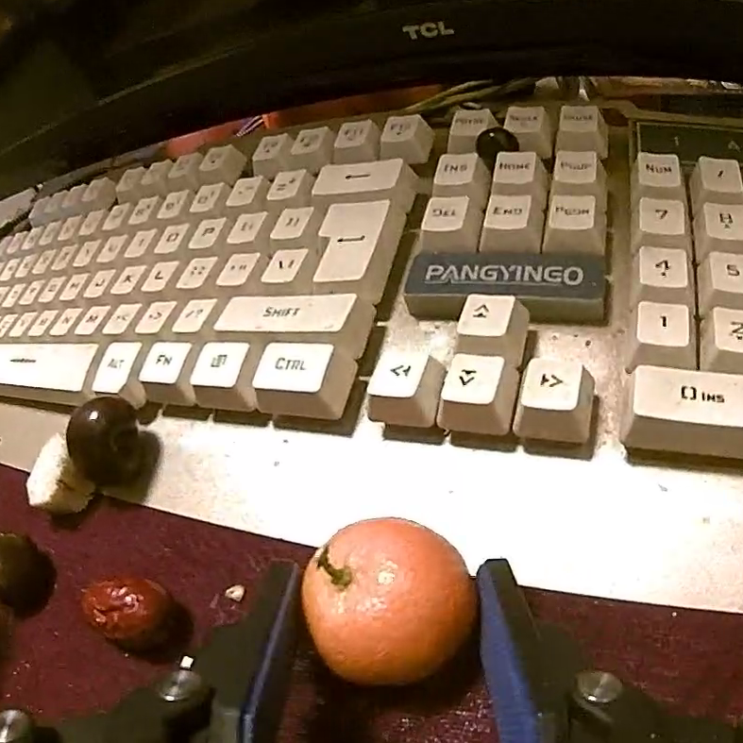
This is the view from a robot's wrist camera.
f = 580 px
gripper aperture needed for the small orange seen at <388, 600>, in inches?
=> 1.3 in, roughly.
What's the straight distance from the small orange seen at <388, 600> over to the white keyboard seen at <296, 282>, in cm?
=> Estimated: 10.7 cm.
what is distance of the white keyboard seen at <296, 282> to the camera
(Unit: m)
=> The white keyboard seen at <296, 282> sits about 0.172 m away.
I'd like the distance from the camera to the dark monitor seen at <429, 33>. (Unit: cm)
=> Around 17.8 cm.
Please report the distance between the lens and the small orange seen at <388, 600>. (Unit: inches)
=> The small orange seen at <388, 600> sits about 4.1 in away.
